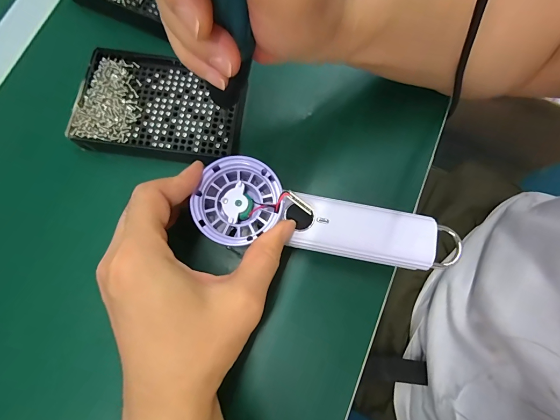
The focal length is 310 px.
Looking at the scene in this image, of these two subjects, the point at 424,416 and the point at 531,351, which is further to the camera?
the point at 424,416

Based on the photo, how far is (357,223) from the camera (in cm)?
22.6

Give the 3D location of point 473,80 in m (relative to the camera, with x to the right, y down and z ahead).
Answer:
(0.163, -0.109, 0.263)

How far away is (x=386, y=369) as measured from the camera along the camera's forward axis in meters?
0.36

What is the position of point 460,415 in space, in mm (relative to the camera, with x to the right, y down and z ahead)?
(162, 184, 279)

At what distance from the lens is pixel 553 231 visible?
0.862 feet

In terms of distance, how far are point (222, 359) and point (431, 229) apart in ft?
0.55

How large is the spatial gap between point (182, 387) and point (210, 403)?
0.02m

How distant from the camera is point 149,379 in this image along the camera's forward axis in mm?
160

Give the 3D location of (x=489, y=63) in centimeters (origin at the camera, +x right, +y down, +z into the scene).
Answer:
(16.7, -11.7, 24.9)

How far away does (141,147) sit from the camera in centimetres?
26.6

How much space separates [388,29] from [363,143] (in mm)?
163

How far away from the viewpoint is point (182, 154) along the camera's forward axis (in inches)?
10.55

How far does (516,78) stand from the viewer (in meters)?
0.26

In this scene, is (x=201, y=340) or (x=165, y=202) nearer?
(x=201, y=340)

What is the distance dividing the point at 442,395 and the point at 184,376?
0.27 m

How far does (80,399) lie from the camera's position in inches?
14.90

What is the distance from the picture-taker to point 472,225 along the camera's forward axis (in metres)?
0.40

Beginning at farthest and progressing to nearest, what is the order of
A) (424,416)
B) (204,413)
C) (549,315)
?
1. (424,416)
2. (549,315)
3. (204,413)

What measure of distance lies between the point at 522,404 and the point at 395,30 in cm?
29.5

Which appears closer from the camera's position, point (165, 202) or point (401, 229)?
point (165, 202)

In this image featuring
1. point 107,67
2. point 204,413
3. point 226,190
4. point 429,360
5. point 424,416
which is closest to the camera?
point 204,413

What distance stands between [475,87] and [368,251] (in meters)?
0.18
